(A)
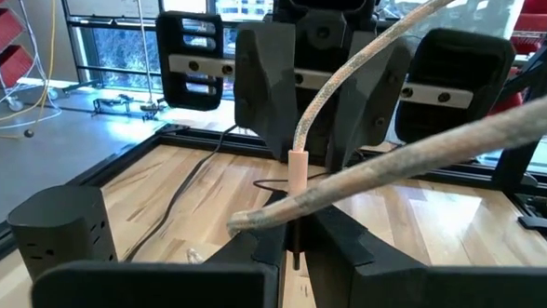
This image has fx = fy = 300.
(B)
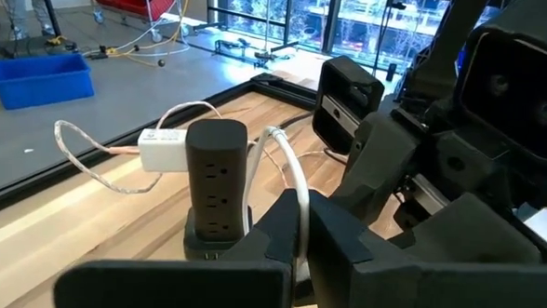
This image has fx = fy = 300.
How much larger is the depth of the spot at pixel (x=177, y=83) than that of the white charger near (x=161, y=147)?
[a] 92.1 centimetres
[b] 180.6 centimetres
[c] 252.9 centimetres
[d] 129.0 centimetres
c
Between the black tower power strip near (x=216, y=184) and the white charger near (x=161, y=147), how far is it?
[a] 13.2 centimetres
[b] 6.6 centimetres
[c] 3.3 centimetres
b
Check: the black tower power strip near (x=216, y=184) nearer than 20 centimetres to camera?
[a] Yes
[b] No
b
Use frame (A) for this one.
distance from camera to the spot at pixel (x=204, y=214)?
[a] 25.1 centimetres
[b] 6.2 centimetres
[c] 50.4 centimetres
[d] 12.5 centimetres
c
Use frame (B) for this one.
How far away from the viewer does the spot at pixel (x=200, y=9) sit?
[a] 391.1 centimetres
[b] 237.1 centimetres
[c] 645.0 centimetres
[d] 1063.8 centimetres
a
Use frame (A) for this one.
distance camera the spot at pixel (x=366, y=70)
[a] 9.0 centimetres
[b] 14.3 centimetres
b
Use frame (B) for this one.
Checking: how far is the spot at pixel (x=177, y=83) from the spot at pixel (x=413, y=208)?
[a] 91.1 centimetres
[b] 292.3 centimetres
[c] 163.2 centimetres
b
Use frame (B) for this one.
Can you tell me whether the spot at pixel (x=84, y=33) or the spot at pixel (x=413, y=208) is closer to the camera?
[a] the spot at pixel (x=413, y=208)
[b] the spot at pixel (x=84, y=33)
a
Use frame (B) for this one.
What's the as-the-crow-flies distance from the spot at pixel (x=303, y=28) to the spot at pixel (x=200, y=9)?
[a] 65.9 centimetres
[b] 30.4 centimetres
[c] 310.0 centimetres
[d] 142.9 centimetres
d
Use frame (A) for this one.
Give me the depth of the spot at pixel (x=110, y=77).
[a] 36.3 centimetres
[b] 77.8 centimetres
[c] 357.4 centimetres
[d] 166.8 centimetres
c
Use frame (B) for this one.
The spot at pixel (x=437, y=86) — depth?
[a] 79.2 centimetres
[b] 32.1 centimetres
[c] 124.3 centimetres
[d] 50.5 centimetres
d
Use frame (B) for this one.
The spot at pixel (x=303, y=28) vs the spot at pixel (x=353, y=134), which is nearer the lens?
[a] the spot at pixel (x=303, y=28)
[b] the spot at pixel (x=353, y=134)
b
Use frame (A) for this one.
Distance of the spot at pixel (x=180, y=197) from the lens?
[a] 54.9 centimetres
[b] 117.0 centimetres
a
